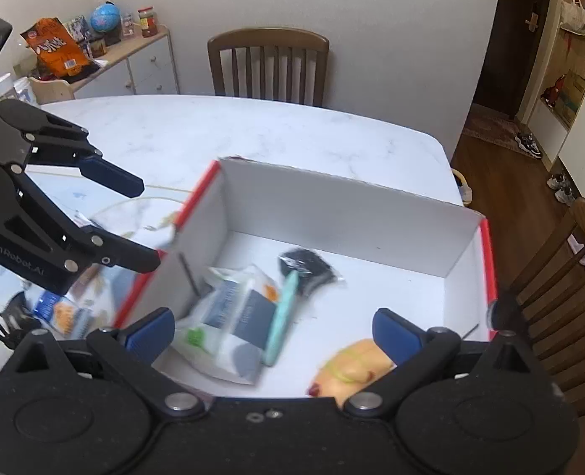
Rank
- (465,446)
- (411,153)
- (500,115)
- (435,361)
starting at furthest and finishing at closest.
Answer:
(500,115), (411,153), (435,361), (465,446)

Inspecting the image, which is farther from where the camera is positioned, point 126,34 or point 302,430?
point 126,34

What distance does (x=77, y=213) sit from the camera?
39.8 centimetres

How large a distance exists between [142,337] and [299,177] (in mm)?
230

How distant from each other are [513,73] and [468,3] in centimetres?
196.6

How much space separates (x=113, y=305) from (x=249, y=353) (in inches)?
6.97

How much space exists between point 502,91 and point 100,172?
314.5cm

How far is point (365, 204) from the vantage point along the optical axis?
300mm

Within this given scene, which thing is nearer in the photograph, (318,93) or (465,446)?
(465,446)

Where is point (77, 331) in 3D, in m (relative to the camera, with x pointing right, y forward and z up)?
(-0.237, 0.274, -0.104)

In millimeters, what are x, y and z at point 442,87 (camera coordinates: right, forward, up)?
(601, 1033, 590)

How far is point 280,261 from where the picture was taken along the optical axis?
32.2cm

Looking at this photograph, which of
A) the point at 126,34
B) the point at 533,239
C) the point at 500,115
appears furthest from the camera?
the point at 500,115

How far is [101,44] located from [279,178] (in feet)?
3.800

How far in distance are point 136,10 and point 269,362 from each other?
147.0 centimetres

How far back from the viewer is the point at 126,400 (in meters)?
0.049

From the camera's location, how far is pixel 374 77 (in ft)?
3.539

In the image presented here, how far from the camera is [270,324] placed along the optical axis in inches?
10.96

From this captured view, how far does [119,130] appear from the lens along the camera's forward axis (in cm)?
55.0

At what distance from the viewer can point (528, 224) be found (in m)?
1.487

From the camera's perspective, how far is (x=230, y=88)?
115.4 centimetres

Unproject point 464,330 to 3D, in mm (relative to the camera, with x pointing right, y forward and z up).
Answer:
(159, 248, -85)

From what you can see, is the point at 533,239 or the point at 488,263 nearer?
the point at 488,263
